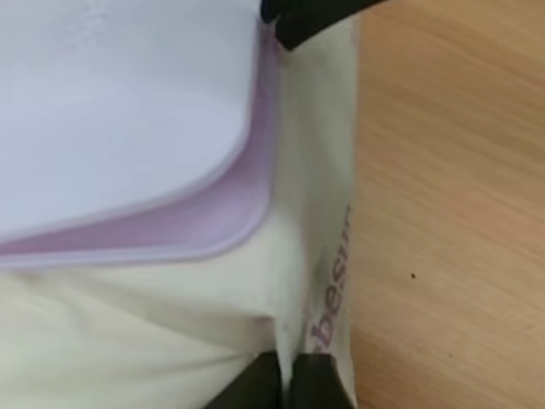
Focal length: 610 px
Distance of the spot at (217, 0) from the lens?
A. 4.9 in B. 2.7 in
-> A
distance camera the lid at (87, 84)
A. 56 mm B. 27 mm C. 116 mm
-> C
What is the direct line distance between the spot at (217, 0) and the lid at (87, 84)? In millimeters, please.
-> 31 mm.
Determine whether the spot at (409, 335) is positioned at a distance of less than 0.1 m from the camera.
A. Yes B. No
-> B
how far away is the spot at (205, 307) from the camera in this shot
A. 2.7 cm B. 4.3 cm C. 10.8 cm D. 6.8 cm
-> C
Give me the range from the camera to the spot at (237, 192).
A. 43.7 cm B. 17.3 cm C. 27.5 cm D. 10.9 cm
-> D
